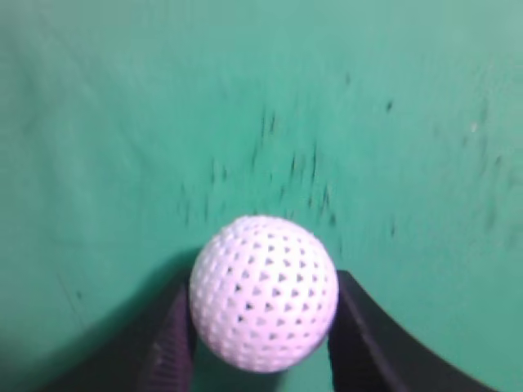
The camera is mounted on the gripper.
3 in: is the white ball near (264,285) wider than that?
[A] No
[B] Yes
A

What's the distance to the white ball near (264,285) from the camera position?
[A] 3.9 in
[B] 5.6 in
A

